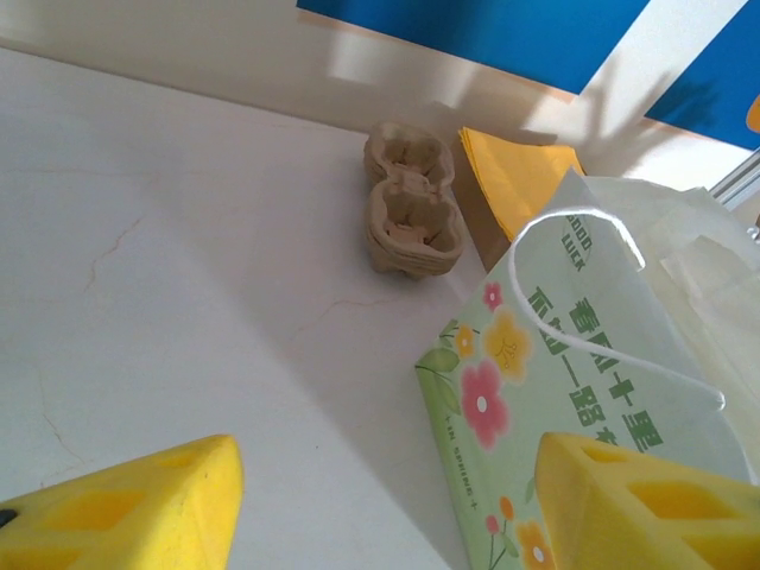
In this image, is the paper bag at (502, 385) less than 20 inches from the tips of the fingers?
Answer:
Yes
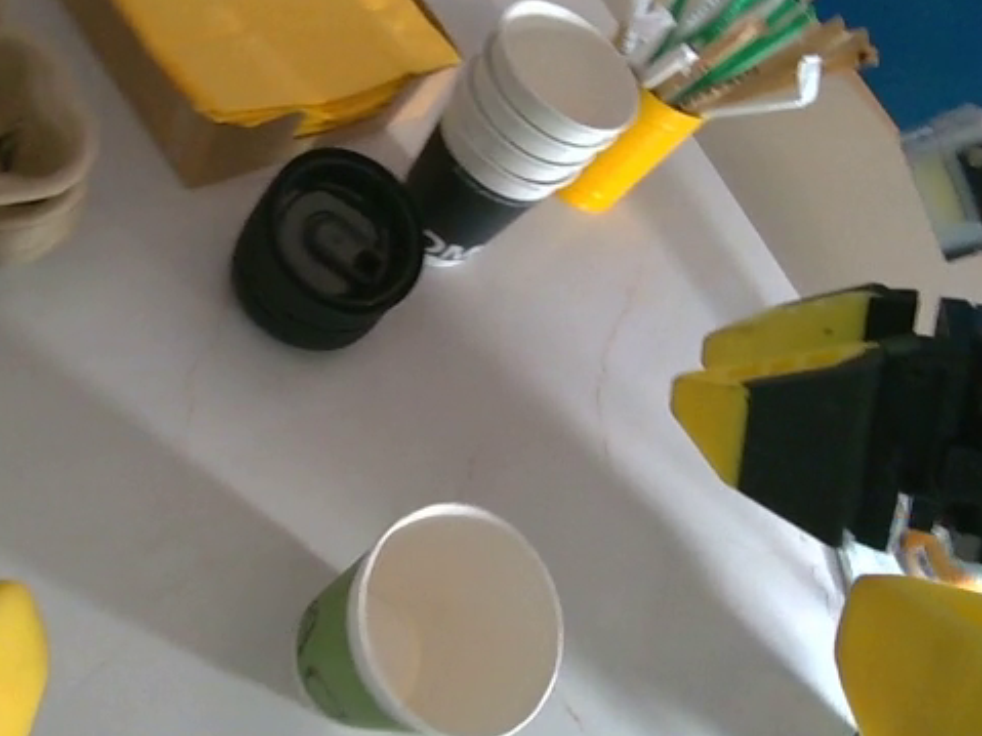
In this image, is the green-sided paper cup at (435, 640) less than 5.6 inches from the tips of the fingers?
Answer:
No
